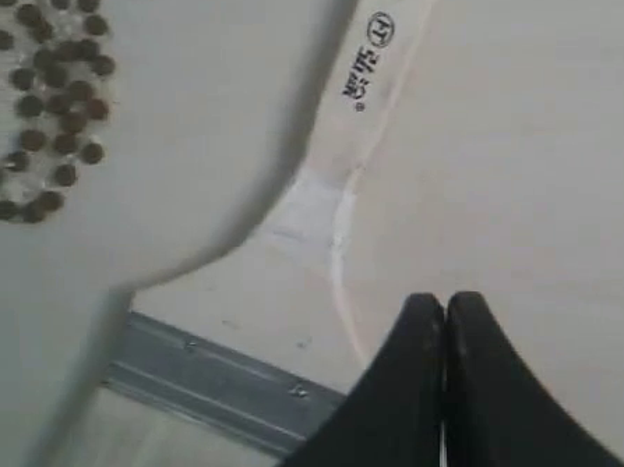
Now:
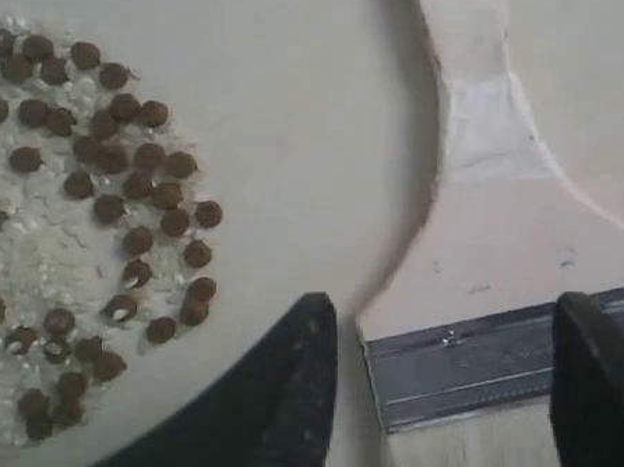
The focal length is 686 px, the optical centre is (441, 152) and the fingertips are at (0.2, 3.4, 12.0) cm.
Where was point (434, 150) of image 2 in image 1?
[269, 211]
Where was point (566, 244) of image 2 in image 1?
[308, 333]
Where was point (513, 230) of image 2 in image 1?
[279, 299]
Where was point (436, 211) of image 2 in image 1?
[236, 252]
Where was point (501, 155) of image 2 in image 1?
[305, 242]
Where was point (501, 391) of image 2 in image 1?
[201, 410]
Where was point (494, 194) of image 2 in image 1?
[283, 266]
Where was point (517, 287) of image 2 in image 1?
[256, 339]
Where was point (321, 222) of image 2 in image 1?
[163, 210]
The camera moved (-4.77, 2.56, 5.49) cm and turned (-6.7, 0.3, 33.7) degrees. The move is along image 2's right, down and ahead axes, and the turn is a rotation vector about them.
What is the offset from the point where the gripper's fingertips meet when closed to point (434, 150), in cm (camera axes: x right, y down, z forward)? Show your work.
Same point in image 1: (269, 211)
Lens distortion: small
Without the rotation = (269, 211) rotated by (6.7, -0.3, -33.7) degrees = (306, 221)
Shift in x = 306 − 434 = -128 px
Pixels from centre = 306 − 441 = -135 px
Depth = (focal length × move right − pixels from centre × move ahead) ÷ shift = (686 × (-4.77) − (-135) × 5.49) ÷ (-128) = (-3272.22 − (-741.15)) ÷ (-128) = -2531.07 ÷ (-128) = 19.8 cm
Right of the camera = (x − centre x) × depth ÷ focal length = (434 − 441) × 19.8 ÷ 686 = -0.2 cm
Down from the camera = (y − centre y) × depth ÷ focal length = (150 − 152) × 19.8 ÷ 686 = -0.1 cm
From the fingertips = (right, down, depth) − fingertips = (-0.2, -0.1, 19.8) − (0.2, 3.4, 12.0) = (-0.4, -3.5, 7.8) cm
Between the fingers? no
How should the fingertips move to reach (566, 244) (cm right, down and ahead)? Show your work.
Same point in image 1: (308, 333)
Lens distortion: small
Without the rotation = (308, 333) rotated by (6.7, -0.3, -33.7) degrees = (405, 297)
Shift in x = 405 − 566 = -161 px
Pixels from centre = 405 − 441 = -36 px
Depth = (focal length × move right − pixels from centre × move ahead) ÷ shift = (686 × (-4.77) − (-36) × 5.49) ÷ (-161) = (-3272.22 − (-197.64)) ÷ (-161) = -3074.58 ÷ (-161) = 19.1 cm
Right of the camera = (x − centre x) × depth ÷ focal length = (566 − 441) × 19.1 ÷ 686 = 3.5 cm
Down from the camera = (y − centre y) × depth ÷ focal length = (244 − 152) × 19.1 ÷ 686 = 2.6 cm
From the fingertips = (right, down, depth) − fingertips = (3.5, 2.6, 19.1) − (0.2, 3.4, 12.0) = (3.3, -0.8, 7.1) cm
Between the fingers? no
